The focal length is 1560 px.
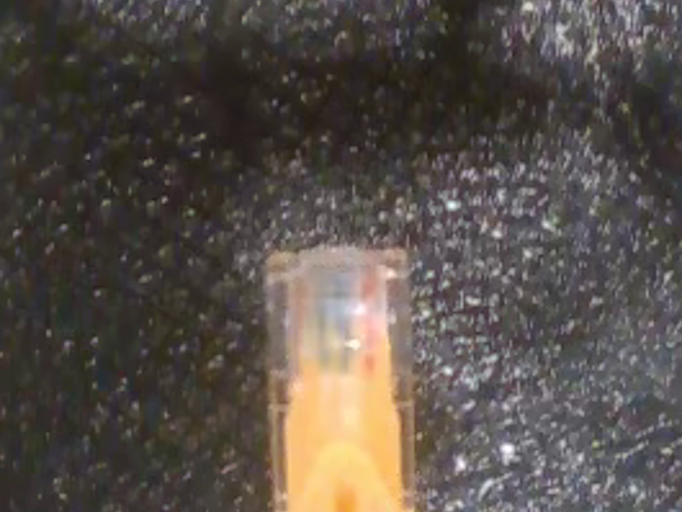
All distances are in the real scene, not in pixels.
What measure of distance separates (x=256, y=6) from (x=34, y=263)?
0.09 m

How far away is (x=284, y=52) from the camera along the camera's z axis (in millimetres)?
405

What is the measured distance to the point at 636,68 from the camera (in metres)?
0.41

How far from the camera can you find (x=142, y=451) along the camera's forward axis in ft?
1.31

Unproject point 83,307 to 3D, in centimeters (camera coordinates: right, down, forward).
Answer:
(-6.6, 1.3, 40.1)

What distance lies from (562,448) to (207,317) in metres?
0.10

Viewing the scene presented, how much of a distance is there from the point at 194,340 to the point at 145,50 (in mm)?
76

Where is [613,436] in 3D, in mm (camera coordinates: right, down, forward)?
(70, 46, 402)

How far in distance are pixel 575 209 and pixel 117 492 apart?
0.453 ft

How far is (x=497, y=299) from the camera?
40.4 centimetres

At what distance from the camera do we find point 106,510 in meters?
0.40

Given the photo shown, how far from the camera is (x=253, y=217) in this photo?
0.40 meters

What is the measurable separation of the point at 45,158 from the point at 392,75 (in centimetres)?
9.2

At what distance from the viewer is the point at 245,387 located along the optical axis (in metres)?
0.40

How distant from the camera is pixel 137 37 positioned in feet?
1.33

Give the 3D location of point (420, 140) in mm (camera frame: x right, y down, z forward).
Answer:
(21, -30, 405)

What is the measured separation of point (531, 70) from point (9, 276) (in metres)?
0.14

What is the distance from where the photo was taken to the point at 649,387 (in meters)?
0.40
